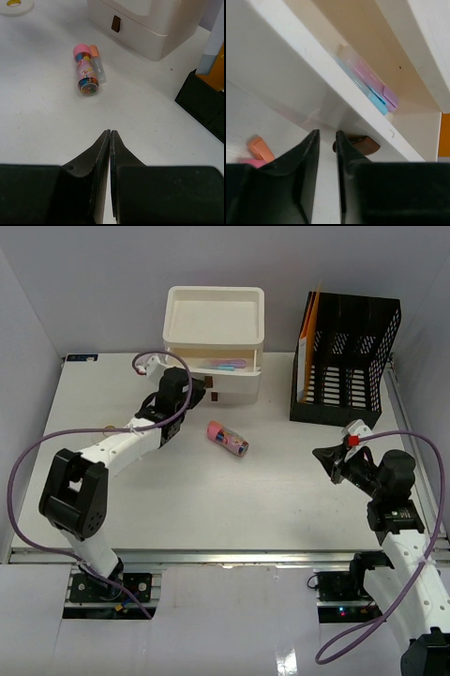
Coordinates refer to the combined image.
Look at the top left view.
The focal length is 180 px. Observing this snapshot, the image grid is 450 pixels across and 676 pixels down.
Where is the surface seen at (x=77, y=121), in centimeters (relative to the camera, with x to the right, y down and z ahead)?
(-6.9, 1.8, 36.7)

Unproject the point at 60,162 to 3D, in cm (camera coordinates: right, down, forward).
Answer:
(-9.0, 8.9, 32.3)

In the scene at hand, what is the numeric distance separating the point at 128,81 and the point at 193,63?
184 millimetres

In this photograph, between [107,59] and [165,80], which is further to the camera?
[107,59]

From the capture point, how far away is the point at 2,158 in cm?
32.4

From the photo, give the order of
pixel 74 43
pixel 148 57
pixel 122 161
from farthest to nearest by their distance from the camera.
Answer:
1. pixel 74 43
2. pixel 148 57
3. pixel 122 161

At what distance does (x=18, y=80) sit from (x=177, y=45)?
15.93 inches

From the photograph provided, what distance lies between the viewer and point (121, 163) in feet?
0.265

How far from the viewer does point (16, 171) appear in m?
0.033

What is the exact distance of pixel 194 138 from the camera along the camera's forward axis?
1.158 feet

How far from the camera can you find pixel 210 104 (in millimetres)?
324

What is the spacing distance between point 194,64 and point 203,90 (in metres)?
0.171

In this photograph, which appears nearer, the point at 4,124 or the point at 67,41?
the point at 4,124

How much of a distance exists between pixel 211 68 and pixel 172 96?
0.365ft

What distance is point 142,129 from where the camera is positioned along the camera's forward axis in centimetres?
36.0

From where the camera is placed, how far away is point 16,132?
351mm

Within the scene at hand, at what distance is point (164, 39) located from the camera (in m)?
0.408
